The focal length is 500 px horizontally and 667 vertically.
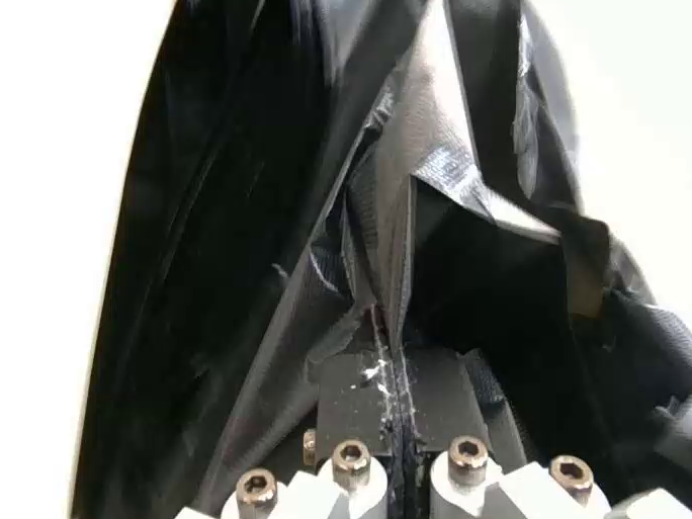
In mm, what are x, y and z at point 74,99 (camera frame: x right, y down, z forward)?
(-156, -69, 286)

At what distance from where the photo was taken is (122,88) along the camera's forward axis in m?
0.292

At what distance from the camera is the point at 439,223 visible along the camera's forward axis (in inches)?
4.14

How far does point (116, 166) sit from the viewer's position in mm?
301

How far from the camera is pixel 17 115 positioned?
11.15 inches

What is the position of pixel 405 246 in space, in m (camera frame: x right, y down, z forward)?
(0.012, -0.002, 0.101)

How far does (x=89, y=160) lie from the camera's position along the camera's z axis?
29.6 centimetres

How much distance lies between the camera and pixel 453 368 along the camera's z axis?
9.8 cm

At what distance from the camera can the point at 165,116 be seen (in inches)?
11.22

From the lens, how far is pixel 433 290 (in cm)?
11.0

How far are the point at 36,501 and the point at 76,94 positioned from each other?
212 mm
